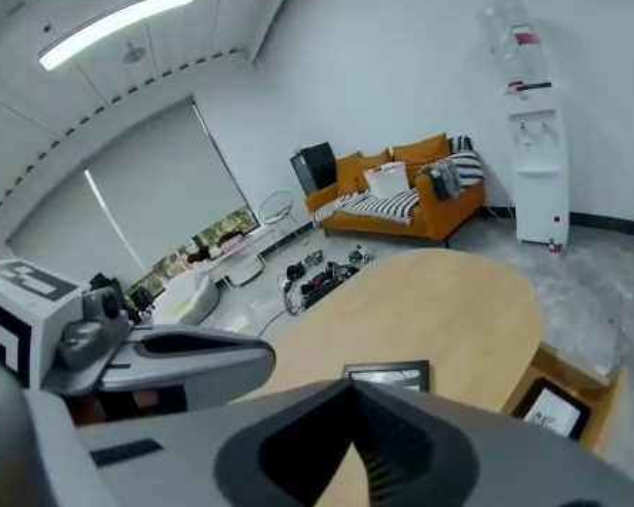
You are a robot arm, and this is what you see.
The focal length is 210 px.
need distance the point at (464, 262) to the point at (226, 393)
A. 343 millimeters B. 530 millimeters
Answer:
B.
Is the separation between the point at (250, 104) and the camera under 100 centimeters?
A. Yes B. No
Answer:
B.
